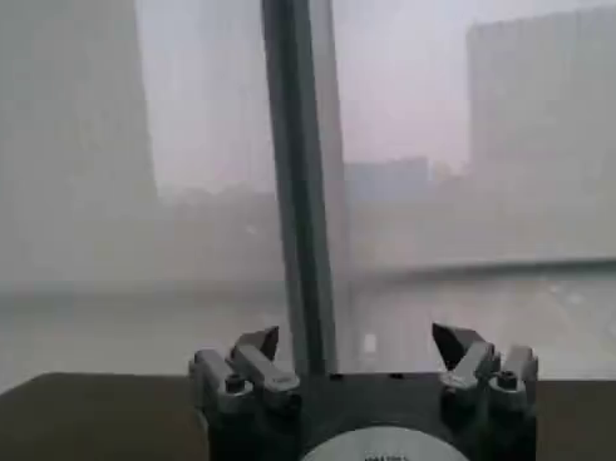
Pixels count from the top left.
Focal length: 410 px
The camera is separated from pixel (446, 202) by 81.1 centimetres.
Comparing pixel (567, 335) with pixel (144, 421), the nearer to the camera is pixel (144, 421).
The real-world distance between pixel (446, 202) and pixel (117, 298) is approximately 77.6 centimetres.
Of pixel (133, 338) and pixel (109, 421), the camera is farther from pixel (133, 338).
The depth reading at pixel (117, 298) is 98.5 centimetres.
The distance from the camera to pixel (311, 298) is 90.2 centimetres.
